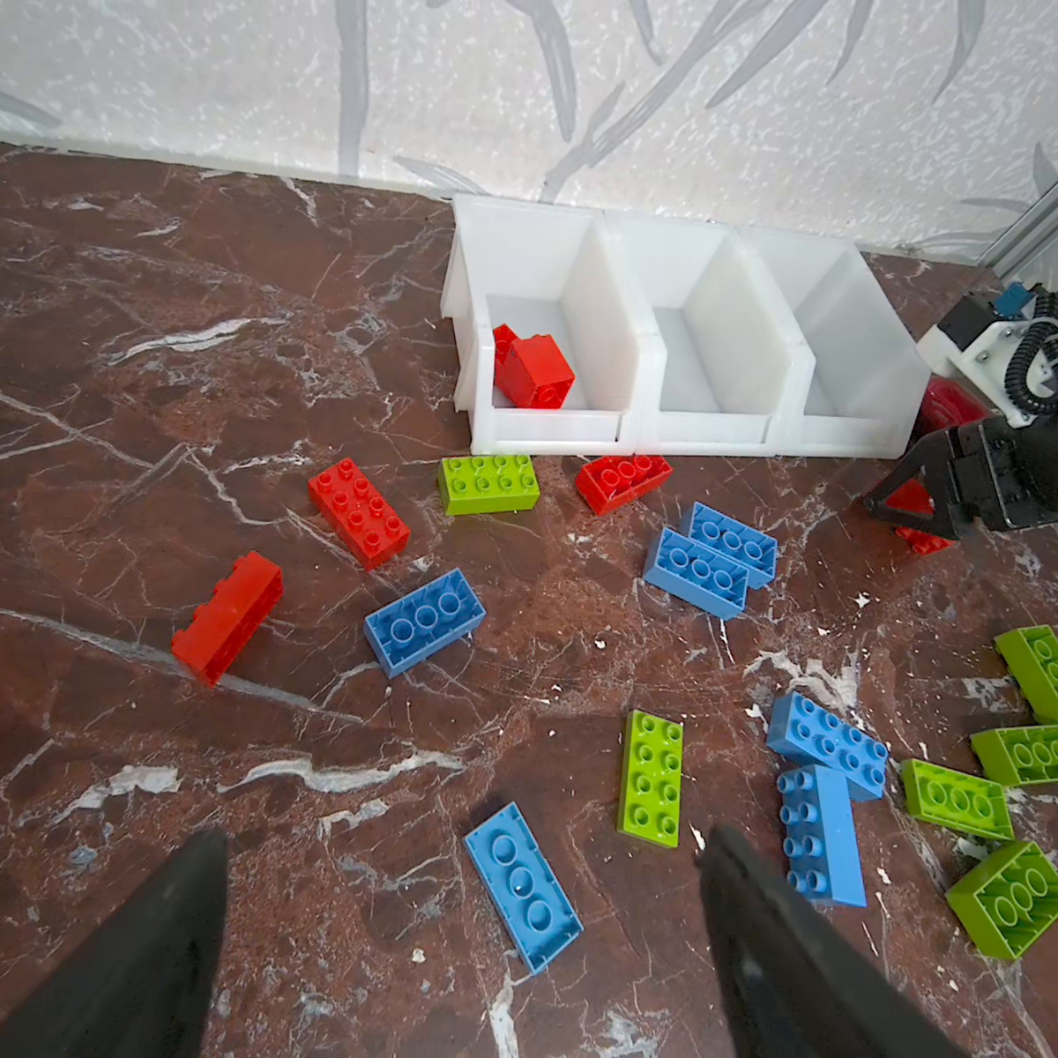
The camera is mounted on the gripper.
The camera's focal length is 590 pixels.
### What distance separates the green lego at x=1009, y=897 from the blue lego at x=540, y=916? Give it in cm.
Best guess: 27.6 centimetres.

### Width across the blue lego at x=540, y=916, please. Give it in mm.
About 32 millimetres across.

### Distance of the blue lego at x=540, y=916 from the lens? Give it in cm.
Its depth is about 29.6 centimetres.

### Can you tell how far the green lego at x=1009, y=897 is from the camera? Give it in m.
About 0.337 metres.

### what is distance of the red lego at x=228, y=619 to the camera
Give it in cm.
The depth is 30.8 centimetres.

